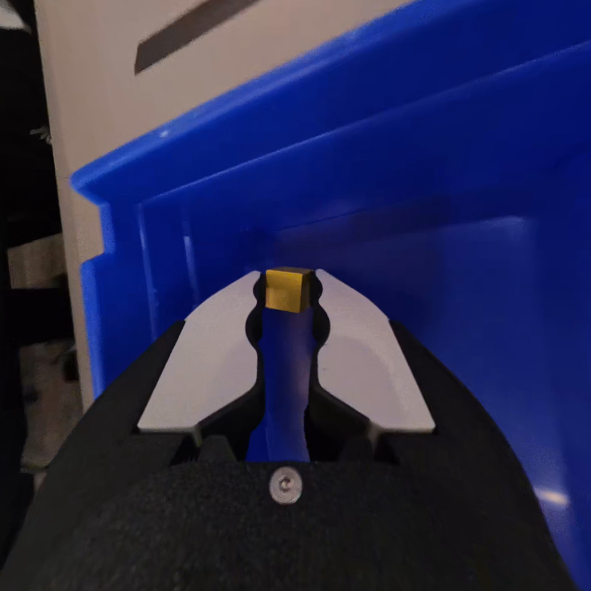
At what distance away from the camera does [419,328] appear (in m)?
0.16

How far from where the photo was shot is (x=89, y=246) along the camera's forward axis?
256 millimetres

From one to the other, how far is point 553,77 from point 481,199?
7.0cm

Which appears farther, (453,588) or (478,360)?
(478,360)

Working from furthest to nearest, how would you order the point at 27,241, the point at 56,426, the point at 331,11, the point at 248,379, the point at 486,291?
the point at 56,426 → the point at 27,241 → the point at 331,11 → the point at 486,291 → the point at 248,379

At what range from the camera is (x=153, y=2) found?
0.716 feet

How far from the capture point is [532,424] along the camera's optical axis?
0.14 meters

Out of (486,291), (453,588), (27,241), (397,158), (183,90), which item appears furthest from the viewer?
(27,241)

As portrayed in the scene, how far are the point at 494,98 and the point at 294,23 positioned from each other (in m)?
0.16

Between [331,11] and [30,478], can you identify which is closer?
[331,11]

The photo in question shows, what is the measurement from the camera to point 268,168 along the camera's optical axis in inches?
4.37

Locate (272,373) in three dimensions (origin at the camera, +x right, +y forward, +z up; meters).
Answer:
(-0.016, 0.191, -0.055)

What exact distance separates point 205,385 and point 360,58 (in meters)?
0.09

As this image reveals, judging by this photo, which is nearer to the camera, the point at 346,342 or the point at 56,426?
the point at 346,342

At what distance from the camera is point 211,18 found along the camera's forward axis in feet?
0.66

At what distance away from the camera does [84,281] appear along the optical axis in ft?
0.34

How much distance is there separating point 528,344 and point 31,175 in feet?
2.31

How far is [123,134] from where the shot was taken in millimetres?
235

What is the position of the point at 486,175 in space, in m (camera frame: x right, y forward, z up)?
(0.092, 0.134, 0.058)

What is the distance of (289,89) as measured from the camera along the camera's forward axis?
0.248 feet

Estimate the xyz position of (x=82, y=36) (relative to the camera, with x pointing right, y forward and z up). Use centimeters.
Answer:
(-19.7, 24.9, 23.9)

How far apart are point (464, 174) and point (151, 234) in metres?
0.15

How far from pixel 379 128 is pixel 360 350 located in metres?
0.07
